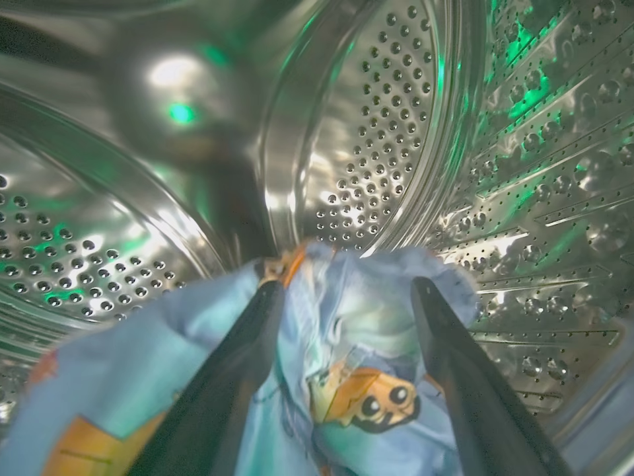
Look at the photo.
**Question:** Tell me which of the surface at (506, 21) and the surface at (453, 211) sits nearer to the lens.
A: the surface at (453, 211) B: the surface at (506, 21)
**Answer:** B: the surface at (506, 21)

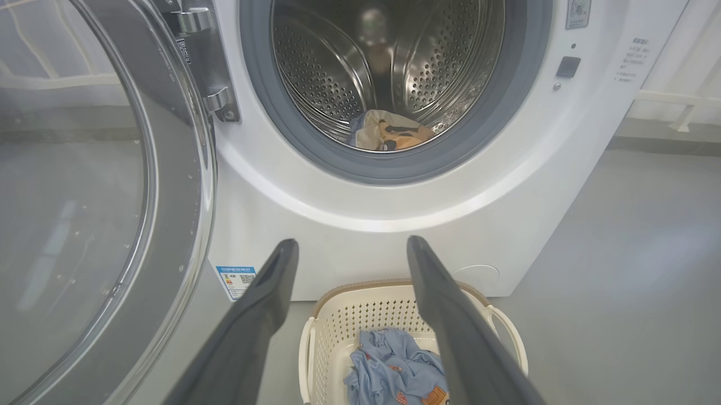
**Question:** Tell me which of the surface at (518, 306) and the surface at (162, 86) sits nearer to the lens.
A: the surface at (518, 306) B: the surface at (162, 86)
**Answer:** B: the surface at (162, 86)

